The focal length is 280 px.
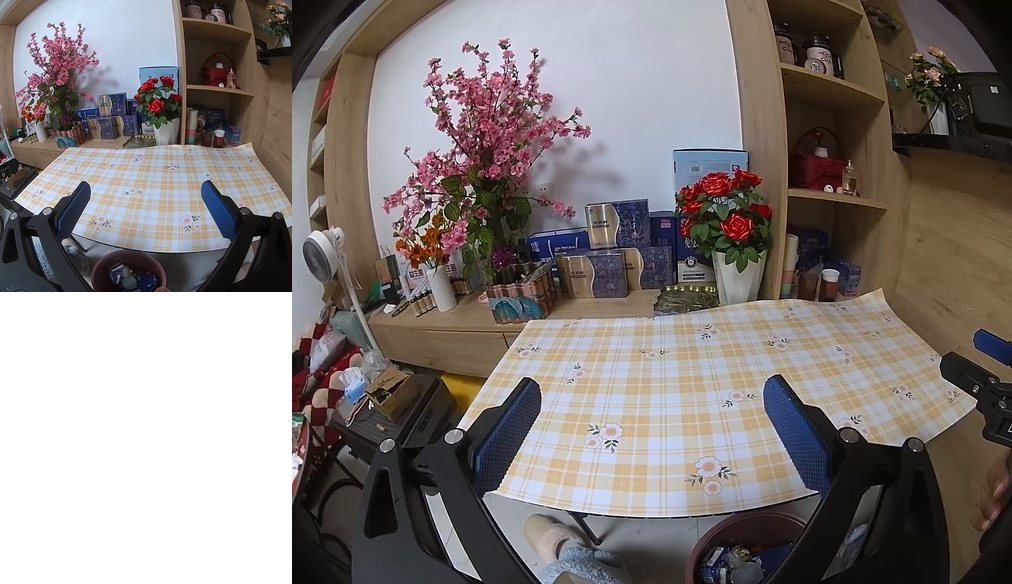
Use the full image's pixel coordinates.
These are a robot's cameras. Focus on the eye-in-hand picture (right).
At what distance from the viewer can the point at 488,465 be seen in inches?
2.51

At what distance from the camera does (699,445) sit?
392 mm

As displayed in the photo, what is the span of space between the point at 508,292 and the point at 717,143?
91.8 cm

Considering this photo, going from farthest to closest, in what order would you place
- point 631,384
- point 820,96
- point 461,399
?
point 461,399, point 820,96, point 631,384

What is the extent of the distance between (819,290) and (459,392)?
1498 millimetres

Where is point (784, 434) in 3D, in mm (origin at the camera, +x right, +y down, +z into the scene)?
(52, 53, 89)

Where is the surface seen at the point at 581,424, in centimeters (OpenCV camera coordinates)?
(-12.1, 22.3, 44.2)

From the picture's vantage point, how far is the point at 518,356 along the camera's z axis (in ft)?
2.065

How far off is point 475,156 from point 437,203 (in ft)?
0.735

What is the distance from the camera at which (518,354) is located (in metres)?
0.638

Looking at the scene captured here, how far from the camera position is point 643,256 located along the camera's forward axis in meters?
0.961

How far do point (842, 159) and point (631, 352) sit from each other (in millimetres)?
1081

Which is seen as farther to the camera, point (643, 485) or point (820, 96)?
point (820, 96)

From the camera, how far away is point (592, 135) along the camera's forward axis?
92.6 centimetres

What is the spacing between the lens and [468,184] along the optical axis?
2.761ft

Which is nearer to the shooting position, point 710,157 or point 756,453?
point 756,453

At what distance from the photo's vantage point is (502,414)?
0.259 feet
